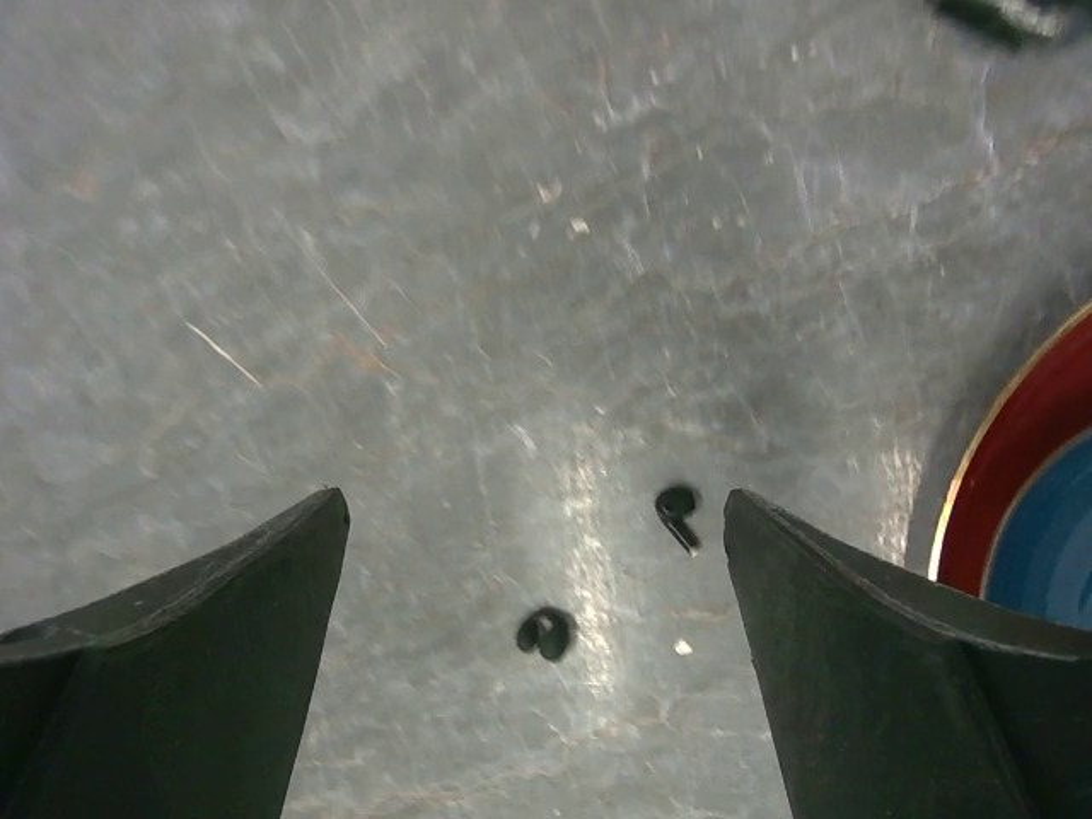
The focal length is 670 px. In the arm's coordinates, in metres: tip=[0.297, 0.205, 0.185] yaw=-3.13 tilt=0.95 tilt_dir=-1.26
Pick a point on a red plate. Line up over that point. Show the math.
Red plate: pixel (1045, 408)
Going straight down, the gripper lands at: (677, 462)
Error right in the image ≈ 0.137 m
Error up in the image ≈ 0.022 m
Image right, in the arm's axes = (cos(yaw), sin(yaw)) = (cos(-3.13), sin(-3.13)) = (-1.000, -0.012)
Image up, in the arm's axes = (-sin(yaw), cos(yaw)) = (0.012, -1.000)
Move = error right * image right + error up * image up = 0.137 * (-1.000, -0.012) + 0.022 * (0.012, -1.000) = (-0.137, -0.024) m
Target = tip + move = (0.297, 0.205) + (-0.137, -0.024) = (0.160, 0.181) m
Distance to move = sqrt((-0.137)^2 + (-0.024)^2) = 0.139 m
Lined up already (within 0.02 m)? 0.139 >= 0.02, so no
